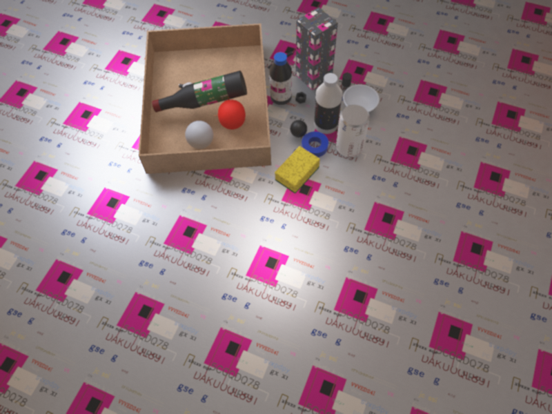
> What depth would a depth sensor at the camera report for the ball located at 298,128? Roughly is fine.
Approx. 1.3 m.
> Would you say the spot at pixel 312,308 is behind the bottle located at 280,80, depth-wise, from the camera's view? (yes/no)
No.
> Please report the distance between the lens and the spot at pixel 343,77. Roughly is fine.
Approx. 1.4 m.
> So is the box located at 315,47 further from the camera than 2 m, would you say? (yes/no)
No.
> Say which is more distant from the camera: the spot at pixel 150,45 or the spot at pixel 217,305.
The spot at pixel 150,45.
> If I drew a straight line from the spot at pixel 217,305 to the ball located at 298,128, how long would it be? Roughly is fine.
Approx. 0.5 m.
